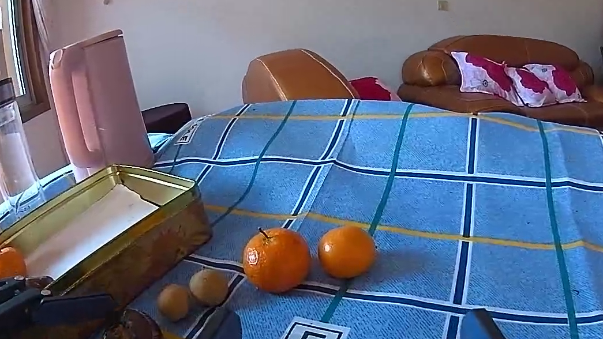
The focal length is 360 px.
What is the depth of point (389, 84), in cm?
264.4
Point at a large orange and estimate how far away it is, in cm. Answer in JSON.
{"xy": [276, 255], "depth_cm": 22.7}
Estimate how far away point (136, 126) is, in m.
0.44
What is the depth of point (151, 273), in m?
0.25
